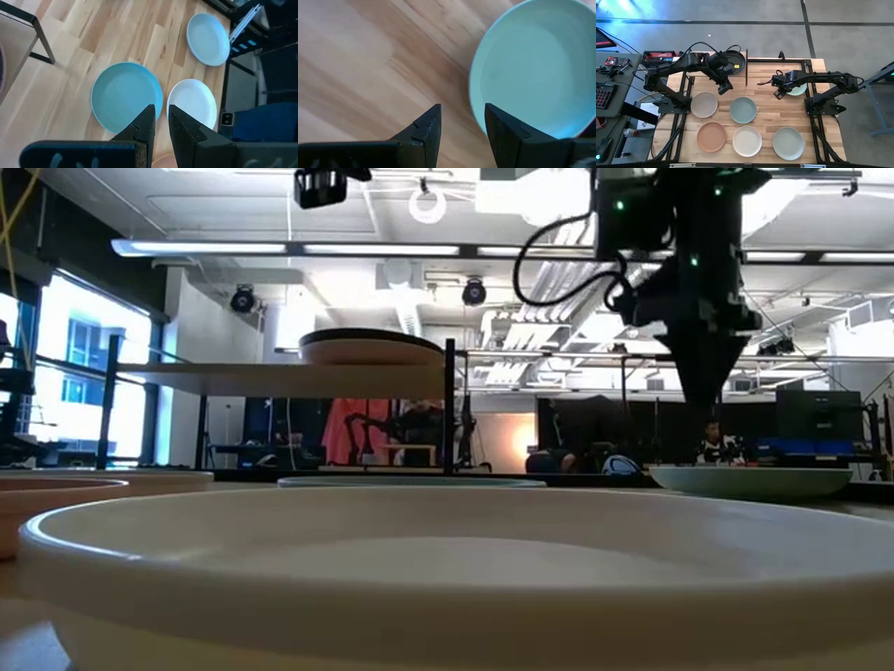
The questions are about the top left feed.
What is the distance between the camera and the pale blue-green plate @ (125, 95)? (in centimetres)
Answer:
Somewhere near 39.9 cm.
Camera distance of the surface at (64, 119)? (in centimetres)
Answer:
The surface at (64, 119) sits about 33.3 cm away.
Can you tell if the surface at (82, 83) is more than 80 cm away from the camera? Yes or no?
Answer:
no
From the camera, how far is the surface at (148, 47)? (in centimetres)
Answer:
About 45.3 cm.
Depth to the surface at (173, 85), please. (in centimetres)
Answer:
It's roughly 46.7 cm from the lens.
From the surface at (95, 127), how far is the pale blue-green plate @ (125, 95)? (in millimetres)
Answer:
Roughly 108 mm in a straight line.
